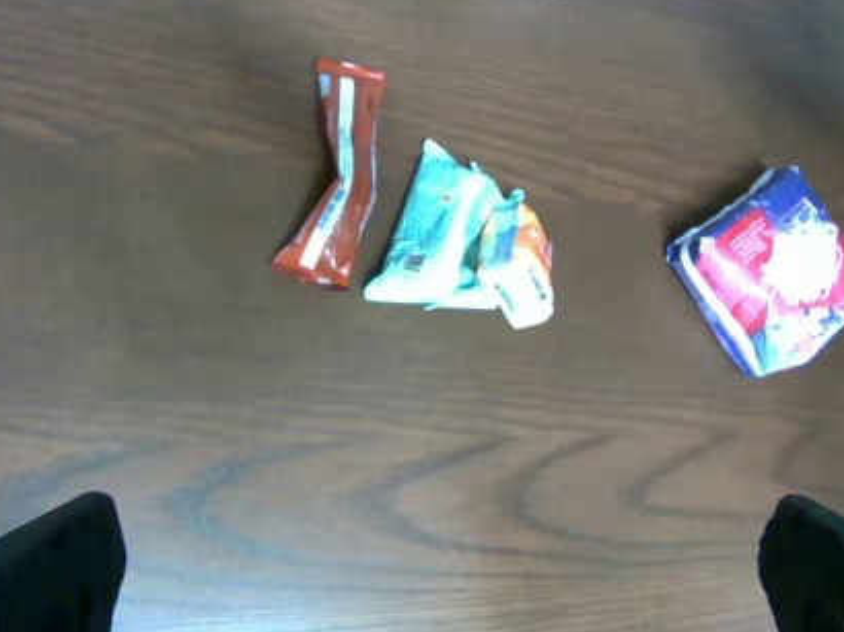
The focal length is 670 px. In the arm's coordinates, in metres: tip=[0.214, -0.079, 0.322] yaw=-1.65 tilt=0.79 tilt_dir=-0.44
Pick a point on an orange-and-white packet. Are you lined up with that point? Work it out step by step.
Orange-and-white packet: at (315, 260)
Spot straight below the gripper: (245, 492)
Gap right in the picture ~ 0.029 m
Gap up in the picture ~ 0.143 m
Picture right, in the arm's axes = (cos(yaw), sin(yaw)) = (cos(-1.65), sin(-1.65)) = (-0.079, -0.997)
Picture up, in the arm's axes = (-sin(yaw), cos(yaw)) = (0.997, -0.079)
Move = gap right * picture right + gap up * picture up = 0.029 * (-0.079, -0.997) + 0.143 * (0.997, -0.079) = (0.140, -0.040) m
Target = tip + move = (0.214, -0.079) + (0.140, -0.040) = (0.354, -0.119) m
Distance to move = sqrt(0.140**2 + (-0.040)**2) = 0.146 m
Lined up (within 0.02 m)? 0.146 >= 0.02, so no
